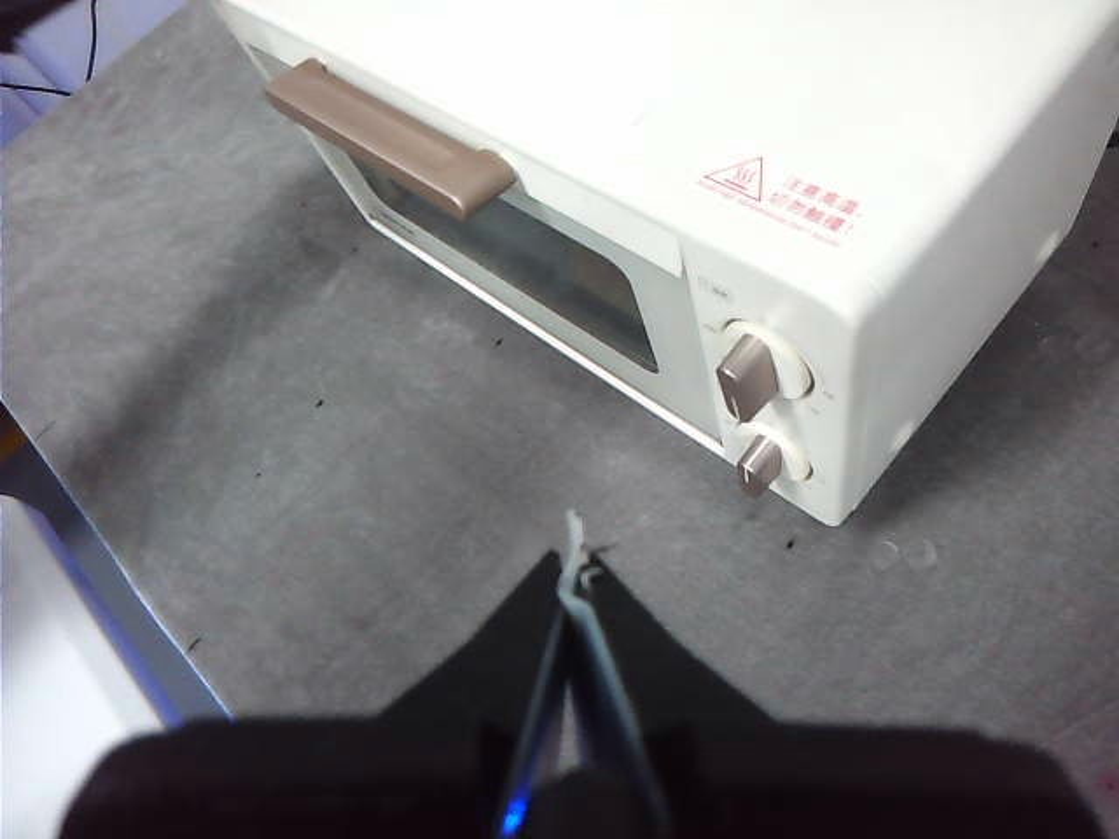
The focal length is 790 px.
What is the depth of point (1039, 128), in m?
0.243
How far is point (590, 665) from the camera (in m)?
0.100
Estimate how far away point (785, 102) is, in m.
0.254
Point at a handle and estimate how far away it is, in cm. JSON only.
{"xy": [457, 175], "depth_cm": 29.5}
